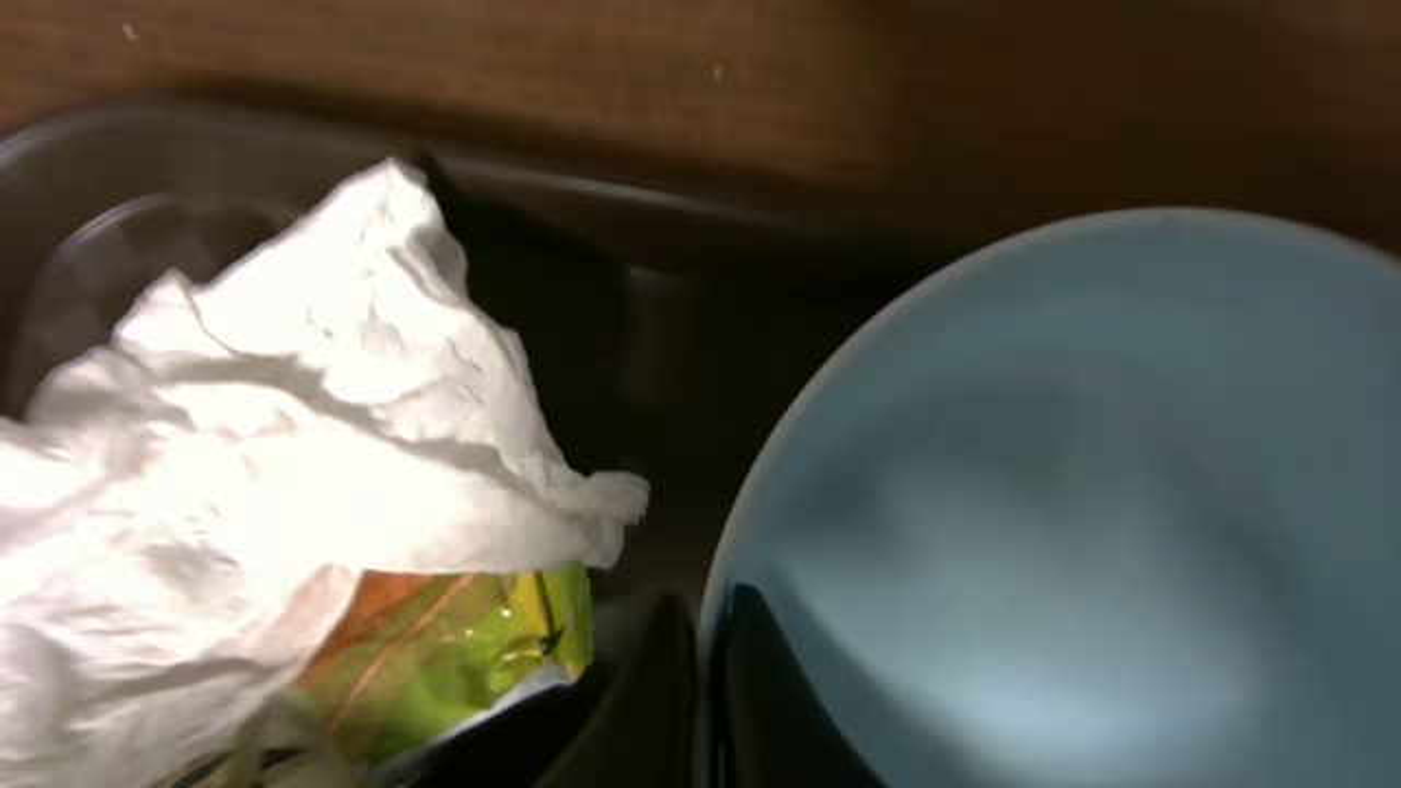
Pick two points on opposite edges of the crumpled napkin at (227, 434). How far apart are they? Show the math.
Physical size: about 6.5 cm
Edge pixels: (155, 283), (325, 639)
Size in the image = sqrt((325 - 155)^2 + (639 - 283)^2) = 395 px
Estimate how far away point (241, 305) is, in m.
0.112
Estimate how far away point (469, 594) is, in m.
0.113
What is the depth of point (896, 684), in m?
0.110
